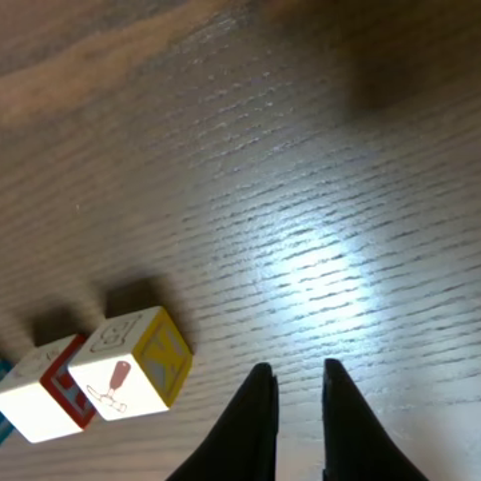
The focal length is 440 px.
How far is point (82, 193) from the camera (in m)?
0.16
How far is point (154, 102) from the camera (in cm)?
14.0
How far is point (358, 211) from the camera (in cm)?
14.7
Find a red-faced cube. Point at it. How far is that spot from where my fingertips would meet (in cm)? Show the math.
Where the fingertips would meet: at (289, 398), depth ≈ 9.5 cm
Red-faced cube: at (40, 398), depth ≈ 17.0 cm
Ahead = object depth - fingertip depth = 17.0 - 9.5 = 7.5 cm
Right of the fingertips ≈ -9.8 cm
Down from the fingertips ≈ 2.8 cm
Straight-line distance = sqrt(ahead^2 + right^2 + down^2) = sqrt(7.5^2 + (-9.8)^2 + 2.8^2) = 12.7 cm
